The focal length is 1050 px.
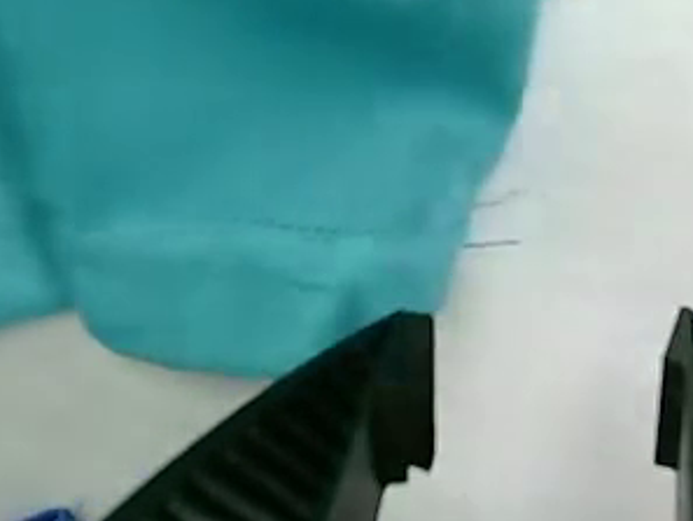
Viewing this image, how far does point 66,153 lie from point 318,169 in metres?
0.034

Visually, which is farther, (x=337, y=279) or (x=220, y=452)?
(x=337, y=279)

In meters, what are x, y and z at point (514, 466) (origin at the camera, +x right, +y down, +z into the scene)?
(0.028, 0.034, 0.174)

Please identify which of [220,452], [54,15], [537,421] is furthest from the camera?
[537,421]

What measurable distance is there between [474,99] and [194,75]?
3.8 cm

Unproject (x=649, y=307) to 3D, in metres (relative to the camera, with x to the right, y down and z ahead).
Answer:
(0.047, 0.007, 0.159)

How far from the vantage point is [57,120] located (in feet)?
0.481

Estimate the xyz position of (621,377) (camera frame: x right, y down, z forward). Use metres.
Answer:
(0.044, 0.019, 0.166)

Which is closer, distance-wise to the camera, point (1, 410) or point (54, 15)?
point (54, 15)

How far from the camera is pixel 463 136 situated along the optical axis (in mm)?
146

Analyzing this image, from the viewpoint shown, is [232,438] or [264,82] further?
[264,82]

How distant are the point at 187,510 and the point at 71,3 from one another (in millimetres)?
71

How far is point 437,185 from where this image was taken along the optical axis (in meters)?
0.149

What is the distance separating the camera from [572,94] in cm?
14.4

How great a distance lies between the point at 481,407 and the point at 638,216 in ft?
0.133

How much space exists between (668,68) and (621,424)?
61 mm

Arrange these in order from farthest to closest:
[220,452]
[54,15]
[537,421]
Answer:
[537,421] > [54,15] > [220,452]

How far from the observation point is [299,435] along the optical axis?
11.0 cm

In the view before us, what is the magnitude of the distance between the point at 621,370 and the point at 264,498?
0.270ft

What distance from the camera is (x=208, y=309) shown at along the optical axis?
15.9 cm

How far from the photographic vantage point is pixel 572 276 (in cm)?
15.7

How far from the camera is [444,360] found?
0.165 meters

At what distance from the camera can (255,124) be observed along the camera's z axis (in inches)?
5.79
